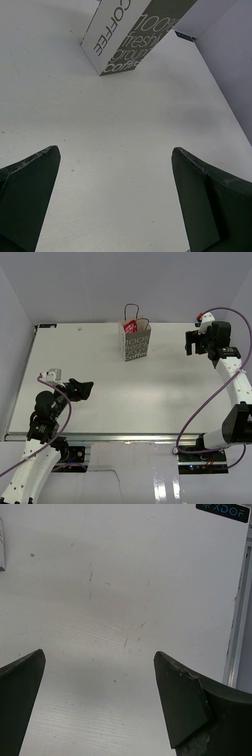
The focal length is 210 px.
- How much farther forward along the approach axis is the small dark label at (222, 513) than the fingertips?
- ~0.360 metres
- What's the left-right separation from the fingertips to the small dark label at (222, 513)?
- 0.232 metres to the right
